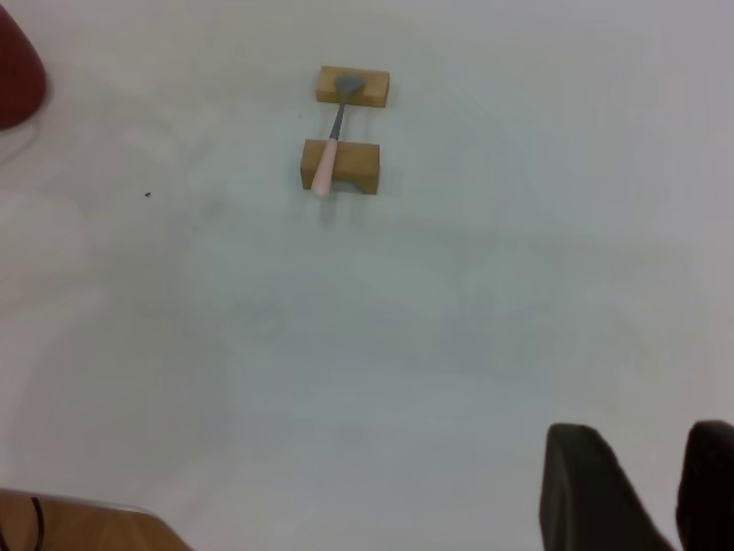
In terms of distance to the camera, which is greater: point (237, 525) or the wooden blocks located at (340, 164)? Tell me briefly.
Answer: The wooden blocks located at (340, 164), I'd say.
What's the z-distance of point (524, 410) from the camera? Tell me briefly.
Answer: Around 43.5 cm.
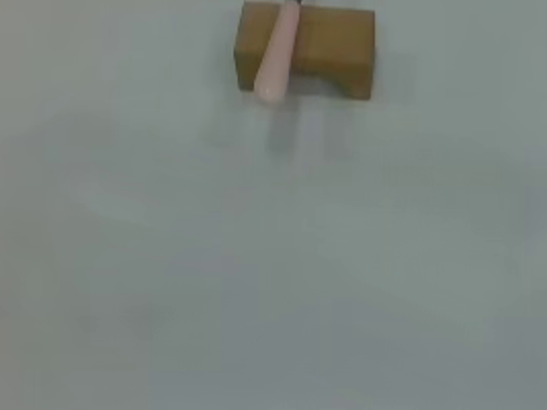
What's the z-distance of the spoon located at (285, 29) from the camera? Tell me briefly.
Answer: Around 49.0 cm.
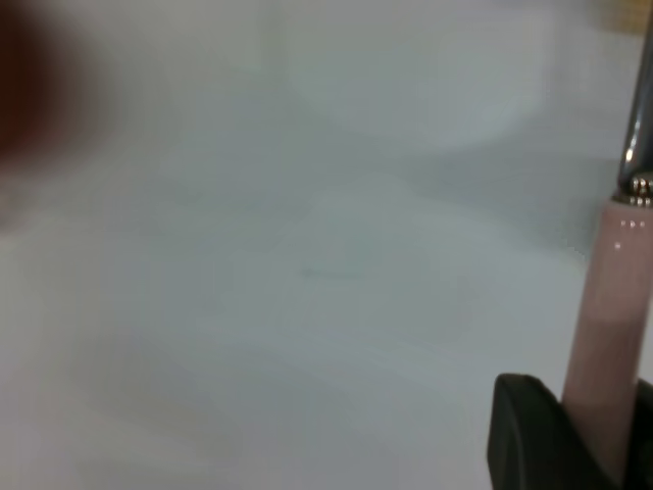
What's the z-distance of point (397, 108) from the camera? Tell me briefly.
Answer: Around 23.0 cm.
